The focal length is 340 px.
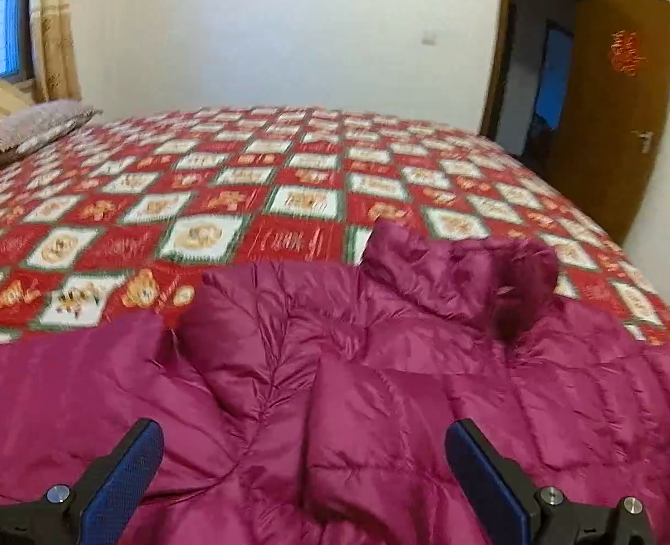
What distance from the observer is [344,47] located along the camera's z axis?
163.6 centimetres

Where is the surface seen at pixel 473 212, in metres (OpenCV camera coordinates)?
(0.195, -0.089, 0.451)

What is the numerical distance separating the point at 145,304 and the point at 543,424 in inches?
11.64

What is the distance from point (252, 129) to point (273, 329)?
0.68 meters

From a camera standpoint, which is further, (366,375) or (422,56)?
(422,56)

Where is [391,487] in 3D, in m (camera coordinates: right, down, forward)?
(0.027, 0.093, 0.128)

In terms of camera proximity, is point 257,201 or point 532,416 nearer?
point 532,416

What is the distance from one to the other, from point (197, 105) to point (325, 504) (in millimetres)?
2082

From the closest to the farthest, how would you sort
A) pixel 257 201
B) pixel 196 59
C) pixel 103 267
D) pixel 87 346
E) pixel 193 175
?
pixel 87 346
pixel 103 267
pixel 257 201
pixel 193 175
pixel 196 59

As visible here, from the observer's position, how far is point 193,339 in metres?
0.18

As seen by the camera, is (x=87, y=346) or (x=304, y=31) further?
(x=304, y=31)

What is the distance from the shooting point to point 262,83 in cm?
170.5

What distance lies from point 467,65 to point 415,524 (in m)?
2.27

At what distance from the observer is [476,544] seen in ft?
0.35

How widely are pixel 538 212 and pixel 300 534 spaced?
589 millimetres

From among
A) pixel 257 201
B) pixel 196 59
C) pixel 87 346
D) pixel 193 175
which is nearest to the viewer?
pixel 87 346

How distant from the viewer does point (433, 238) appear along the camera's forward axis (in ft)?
1.20

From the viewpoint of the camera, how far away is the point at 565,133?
198.5cm

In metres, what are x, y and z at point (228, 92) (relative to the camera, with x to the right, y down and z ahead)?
(-0.574, -1.056, 1.703)

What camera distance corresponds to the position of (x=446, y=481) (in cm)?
13.3

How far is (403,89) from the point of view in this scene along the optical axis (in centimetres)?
180.3

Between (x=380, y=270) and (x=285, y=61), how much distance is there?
186.1cm

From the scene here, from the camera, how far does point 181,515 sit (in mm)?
103
